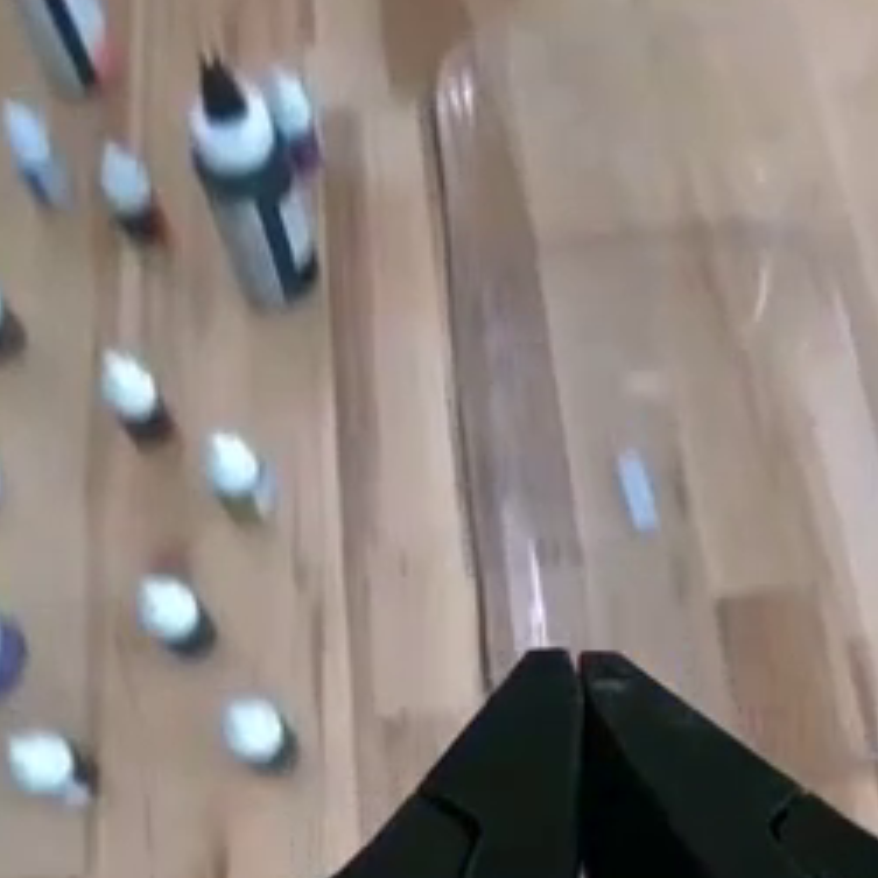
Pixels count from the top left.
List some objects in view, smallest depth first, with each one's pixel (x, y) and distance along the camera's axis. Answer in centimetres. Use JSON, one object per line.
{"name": "small white-capped bottle", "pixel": [40, 760], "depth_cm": 35.9}
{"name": "small white-capped bottle", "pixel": [253, 732], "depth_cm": 36.5}
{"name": "small white-capped bottle", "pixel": [173, 613], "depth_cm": 37.6}
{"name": "small white-capped bottle", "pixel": [236, 473], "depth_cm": 39.9}
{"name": "black-tipped glue bottle", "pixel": [264, 215], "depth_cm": 41.3}
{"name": "small white-capped bottle", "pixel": [127, 386], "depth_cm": 41.5}
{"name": "small light blue piece", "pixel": [631, 470], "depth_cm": 43.3}
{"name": "small white-capped bottle", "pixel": [124, 183], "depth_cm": 45.1}
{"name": "small white-capped bottle", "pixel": [36, 159], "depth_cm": 47.1}

